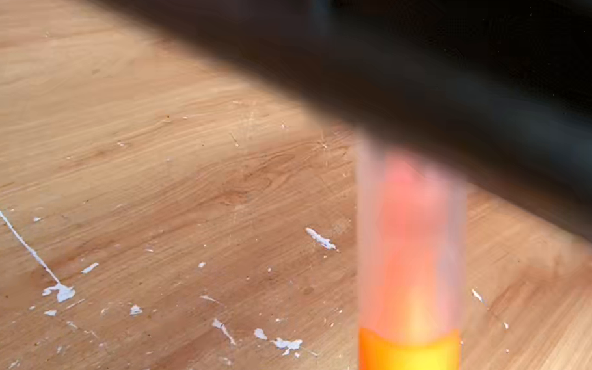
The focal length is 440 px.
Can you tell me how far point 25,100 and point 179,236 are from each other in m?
0.174

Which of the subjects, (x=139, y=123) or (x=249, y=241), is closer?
(x=249, y=241)

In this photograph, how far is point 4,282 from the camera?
12.53 inches

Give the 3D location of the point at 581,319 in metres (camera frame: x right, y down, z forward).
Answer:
(0.253, 0.110, 0.336)

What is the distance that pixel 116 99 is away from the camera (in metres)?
0.439

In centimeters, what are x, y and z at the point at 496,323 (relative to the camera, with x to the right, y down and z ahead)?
(16.5, 10.6, 32.7)

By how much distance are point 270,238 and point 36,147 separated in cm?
18.6

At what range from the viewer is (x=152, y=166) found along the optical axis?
39.4 cm

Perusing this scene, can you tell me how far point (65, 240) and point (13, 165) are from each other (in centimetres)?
7.6

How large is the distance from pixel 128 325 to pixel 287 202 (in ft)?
0.482

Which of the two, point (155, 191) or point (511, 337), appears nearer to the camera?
point (511, 337)

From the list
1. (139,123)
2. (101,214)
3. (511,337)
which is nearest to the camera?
(511,337)

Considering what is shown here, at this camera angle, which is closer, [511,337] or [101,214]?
[511,337]

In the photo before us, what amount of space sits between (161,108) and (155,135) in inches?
1.31

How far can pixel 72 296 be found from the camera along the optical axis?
31.5 cm

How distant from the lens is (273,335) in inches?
12.09

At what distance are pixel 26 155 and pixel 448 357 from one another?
1.298ft

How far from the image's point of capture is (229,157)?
41.1 centimetres

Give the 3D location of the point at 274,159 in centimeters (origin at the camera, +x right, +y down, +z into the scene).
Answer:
(-1.4, -2.0, 41.5)

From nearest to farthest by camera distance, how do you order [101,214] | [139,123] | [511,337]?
[511,337] → [101,214] → [139,123]

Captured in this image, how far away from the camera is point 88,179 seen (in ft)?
1.238

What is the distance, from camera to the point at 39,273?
0.324 meters

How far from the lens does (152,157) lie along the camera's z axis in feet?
1.311
